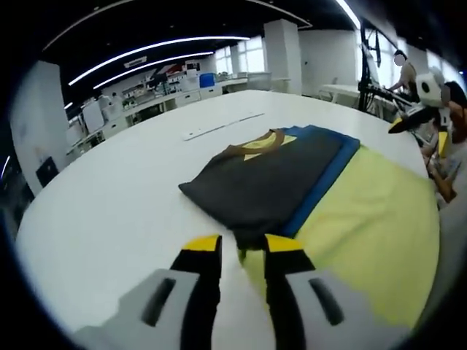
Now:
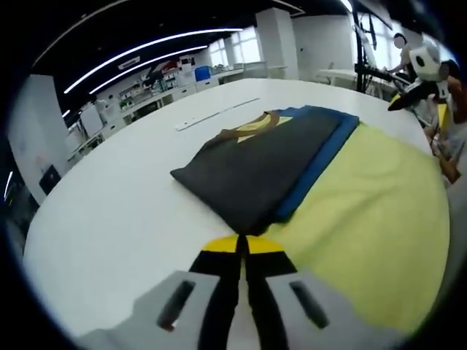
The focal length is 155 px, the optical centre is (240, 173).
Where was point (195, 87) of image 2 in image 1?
[198, 93]
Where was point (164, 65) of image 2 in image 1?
[169, 68]
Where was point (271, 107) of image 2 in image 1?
[276, 124]
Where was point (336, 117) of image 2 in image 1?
[338, 139]
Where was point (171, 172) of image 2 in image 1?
[179, 185]
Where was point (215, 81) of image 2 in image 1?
[219, 89]
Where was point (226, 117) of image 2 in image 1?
[232, 130]
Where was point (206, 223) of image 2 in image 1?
hidden
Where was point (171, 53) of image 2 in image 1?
[178, 56]
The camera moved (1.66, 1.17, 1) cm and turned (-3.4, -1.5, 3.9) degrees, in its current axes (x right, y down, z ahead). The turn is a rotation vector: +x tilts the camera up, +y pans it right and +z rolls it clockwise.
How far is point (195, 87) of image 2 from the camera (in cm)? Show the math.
In image 1: (198, 93)
Lens distortion: too large to triangulate
Depth ≈ 201.5 cm
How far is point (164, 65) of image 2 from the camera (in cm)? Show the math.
In image 1: (169, 68)
Lens distortion: too large to triangulate
Depth ≈ 448.5 cm
